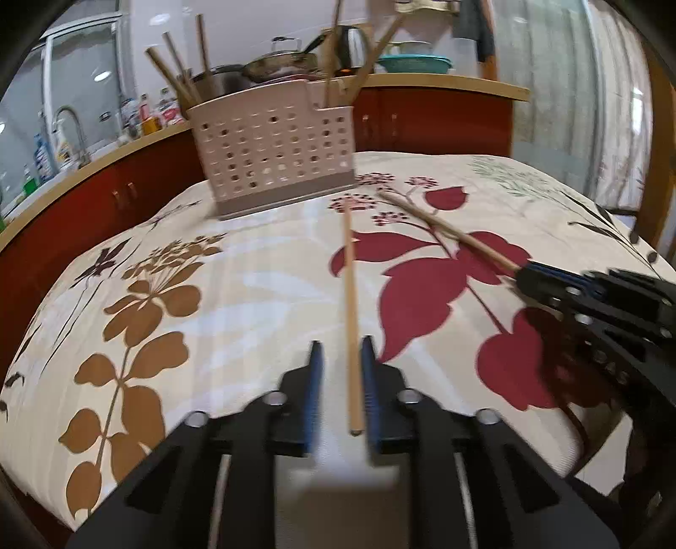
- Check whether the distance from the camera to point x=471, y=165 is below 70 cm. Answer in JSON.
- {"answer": true}
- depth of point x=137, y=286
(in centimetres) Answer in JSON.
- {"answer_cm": 20.7}
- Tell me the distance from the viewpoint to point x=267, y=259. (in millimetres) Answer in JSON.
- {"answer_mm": 208}
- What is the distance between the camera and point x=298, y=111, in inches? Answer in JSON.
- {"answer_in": 9.2}
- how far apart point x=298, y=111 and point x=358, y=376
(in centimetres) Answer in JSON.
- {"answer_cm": 26.6}
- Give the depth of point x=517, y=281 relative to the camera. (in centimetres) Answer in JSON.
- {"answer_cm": 14.0}
